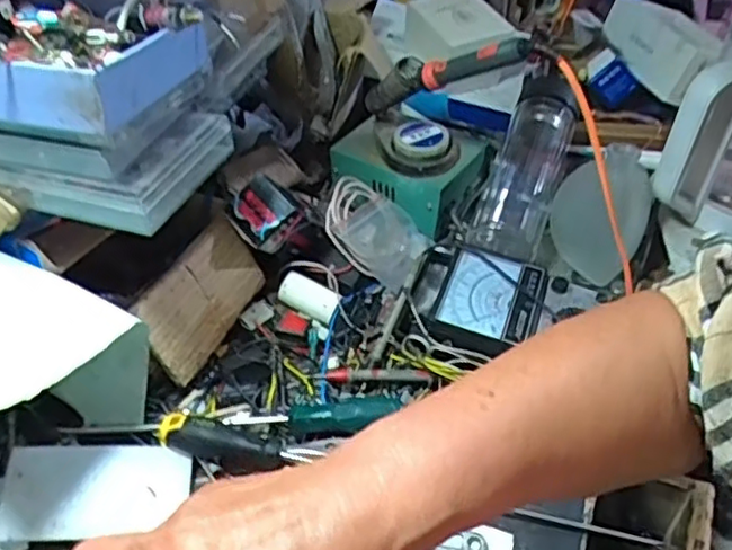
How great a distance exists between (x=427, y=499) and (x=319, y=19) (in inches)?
24.69

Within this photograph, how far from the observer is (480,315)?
62.8 cm

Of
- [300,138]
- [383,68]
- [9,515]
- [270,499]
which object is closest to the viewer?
[270,499]

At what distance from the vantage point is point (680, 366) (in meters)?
0.33

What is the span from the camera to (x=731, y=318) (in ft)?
1.01

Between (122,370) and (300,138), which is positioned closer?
(122,370)

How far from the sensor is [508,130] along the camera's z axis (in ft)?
2.66

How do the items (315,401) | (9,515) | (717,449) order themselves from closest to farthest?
(717,449)
(9,515)
(315,401)

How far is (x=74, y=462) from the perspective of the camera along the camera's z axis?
1.813 feet

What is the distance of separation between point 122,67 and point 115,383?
9.71 inches

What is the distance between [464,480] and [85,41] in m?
0.34

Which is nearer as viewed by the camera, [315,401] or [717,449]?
[717,449]

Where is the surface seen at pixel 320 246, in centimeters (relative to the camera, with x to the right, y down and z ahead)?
(-4.4, -2.7, 68.7)

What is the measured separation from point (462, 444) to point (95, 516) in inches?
13.98

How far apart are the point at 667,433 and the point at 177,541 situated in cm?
22.1

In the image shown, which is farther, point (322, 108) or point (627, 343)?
point (322, 108)

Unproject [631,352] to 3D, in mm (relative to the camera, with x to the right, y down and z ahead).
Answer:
(121, 35, 327)

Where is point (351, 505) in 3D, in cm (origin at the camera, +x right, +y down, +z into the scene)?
(-0.6, 9.0, 28.1)

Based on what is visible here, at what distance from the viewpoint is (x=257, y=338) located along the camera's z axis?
648mm

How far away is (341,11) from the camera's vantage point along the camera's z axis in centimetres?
79.3

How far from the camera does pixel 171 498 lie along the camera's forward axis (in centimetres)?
55.2

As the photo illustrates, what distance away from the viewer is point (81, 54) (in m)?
0.44
